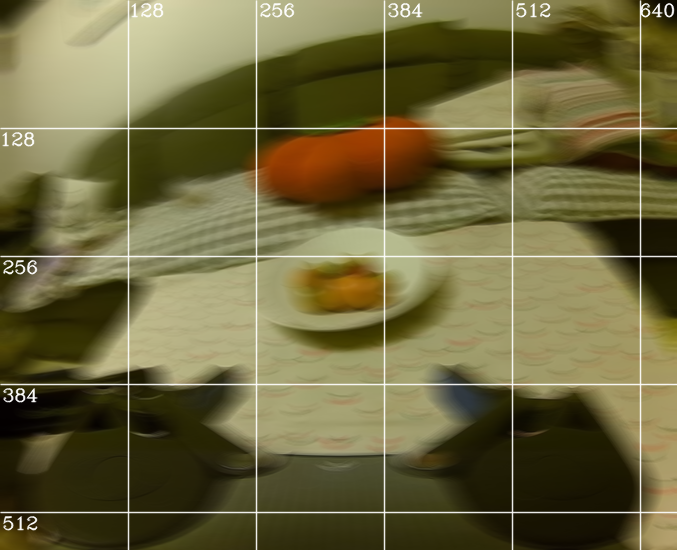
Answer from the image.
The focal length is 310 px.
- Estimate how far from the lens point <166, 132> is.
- It's about 97.9 cm away.
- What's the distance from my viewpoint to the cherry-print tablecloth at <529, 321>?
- It's about 29.1 cm away.
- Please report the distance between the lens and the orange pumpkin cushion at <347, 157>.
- 46.2 cm or so.
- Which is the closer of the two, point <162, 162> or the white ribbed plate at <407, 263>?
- That would be the white ribbed plate at <407, 263>.
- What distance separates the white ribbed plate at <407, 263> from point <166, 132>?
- 112.5 cm
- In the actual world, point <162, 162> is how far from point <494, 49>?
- roughly 126.3 cm
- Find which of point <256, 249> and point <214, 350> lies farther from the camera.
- The more distant is point <256, 249>.
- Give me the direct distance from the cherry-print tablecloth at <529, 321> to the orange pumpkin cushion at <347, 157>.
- I get 35.2 cm.
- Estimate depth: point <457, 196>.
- 48.6 cm.
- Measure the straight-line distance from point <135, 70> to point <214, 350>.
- It's about 147.2 cm.
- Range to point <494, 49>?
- 70.4 cm, roughly.
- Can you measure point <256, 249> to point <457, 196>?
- Best guess: 35.0 cm.
